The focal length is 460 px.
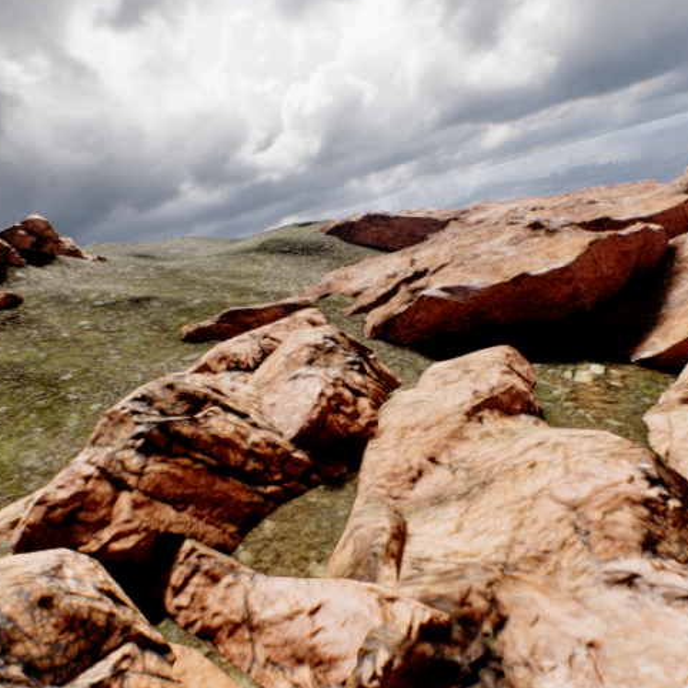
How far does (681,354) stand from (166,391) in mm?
45235

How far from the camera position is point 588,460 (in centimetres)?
2351

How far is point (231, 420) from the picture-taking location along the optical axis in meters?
30.6

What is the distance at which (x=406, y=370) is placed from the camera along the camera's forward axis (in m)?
46.5

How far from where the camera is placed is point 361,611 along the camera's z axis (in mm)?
19467

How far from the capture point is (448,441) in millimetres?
32133

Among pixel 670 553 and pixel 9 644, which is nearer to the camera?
pixel 9 644

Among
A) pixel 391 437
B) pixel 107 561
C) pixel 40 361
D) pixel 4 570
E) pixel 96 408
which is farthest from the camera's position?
pixel 40 361

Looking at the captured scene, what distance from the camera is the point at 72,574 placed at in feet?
60.9

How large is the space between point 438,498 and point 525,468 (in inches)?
210

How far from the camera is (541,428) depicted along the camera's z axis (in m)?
29.9

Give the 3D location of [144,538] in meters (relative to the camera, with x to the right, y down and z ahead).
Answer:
(-10.35, 10.13, 22.60)

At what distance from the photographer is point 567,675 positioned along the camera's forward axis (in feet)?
55.6

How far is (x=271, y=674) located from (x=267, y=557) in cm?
645

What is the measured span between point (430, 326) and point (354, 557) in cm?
3322

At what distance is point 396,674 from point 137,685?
9813 mm

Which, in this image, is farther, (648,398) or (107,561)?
(648,398)

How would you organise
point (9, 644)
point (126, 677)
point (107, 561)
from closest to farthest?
point (9, 644)
point (126, 677)
point (107, 561)

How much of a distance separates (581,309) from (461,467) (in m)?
34.9

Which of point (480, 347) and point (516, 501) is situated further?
point (480, 347)

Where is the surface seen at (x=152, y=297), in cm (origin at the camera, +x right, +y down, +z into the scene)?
(-2679, -629, 6260)

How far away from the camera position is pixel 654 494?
67.9 ft

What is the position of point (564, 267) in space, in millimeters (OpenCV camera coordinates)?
(23507, -8005, 50891)
